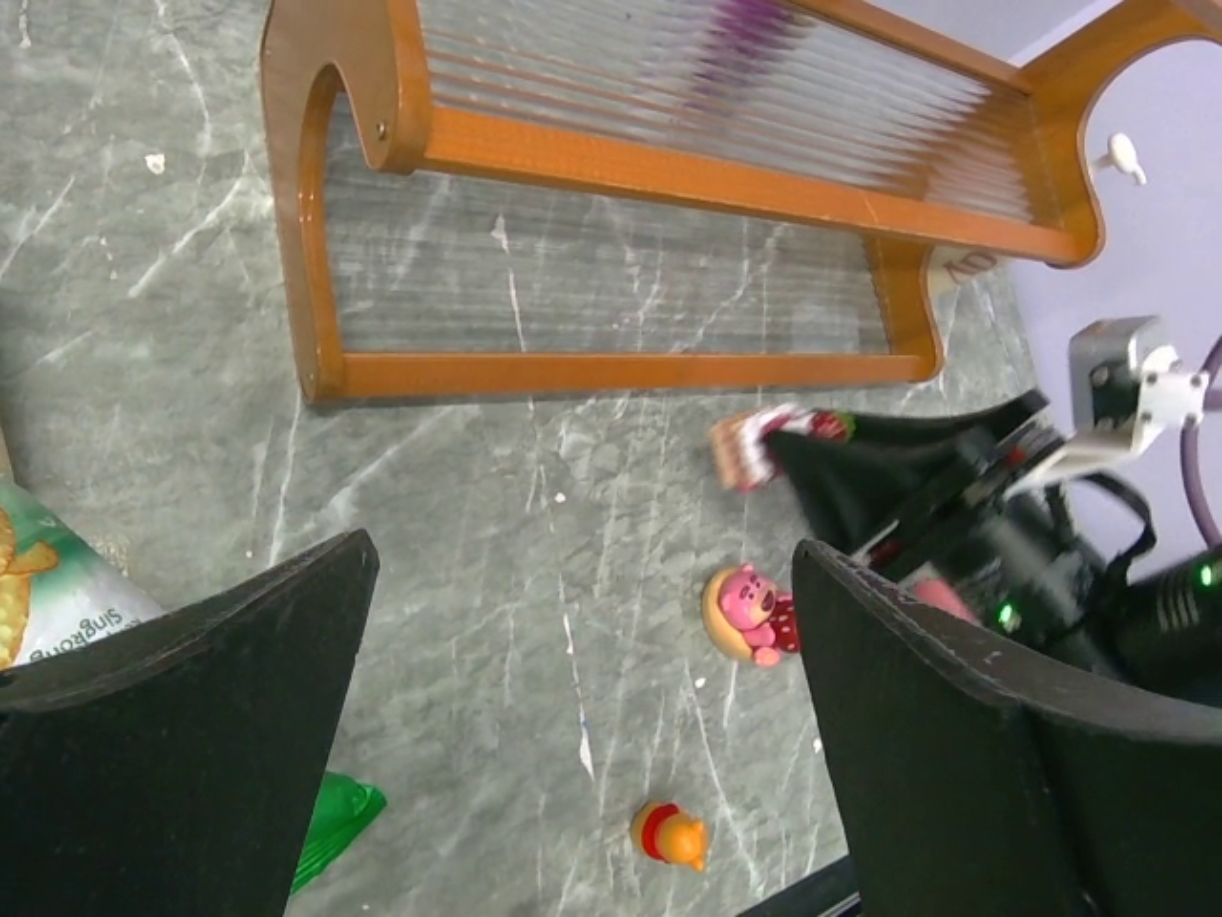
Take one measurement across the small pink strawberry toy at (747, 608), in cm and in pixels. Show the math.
Real size ≈ 5.9 cm
Opposite edges: (740, 565), (756, 663)
Apparent size = sqrt((756 - 740)^2 + (663 - 565)^2) = 99 px
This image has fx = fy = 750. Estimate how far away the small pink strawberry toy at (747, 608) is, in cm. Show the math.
Depth = focal length * real size / apparent size = 750 * 5.9 / 99 = 44.7 cm
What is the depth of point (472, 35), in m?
0.270
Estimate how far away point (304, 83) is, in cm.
31.4
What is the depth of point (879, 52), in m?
0.429
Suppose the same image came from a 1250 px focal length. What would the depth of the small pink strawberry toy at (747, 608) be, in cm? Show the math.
Depth = focal length * real size / apparent size = 1250 * 5.9 / 99 = 74.5 cm
